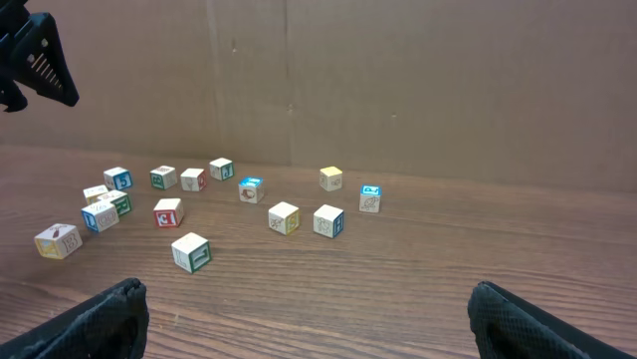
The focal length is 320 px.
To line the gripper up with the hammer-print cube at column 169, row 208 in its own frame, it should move 8 in to the left and 6 in down.
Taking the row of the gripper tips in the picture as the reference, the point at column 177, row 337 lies below it.
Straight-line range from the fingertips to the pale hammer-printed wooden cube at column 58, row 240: 17 in.
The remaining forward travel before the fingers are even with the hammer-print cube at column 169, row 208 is 12 in.
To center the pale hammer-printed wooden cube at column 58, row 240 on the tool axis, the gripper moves 12 in to the left and 6 in down.
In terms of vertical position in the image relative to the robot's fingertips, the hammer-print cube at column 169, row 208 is further up.
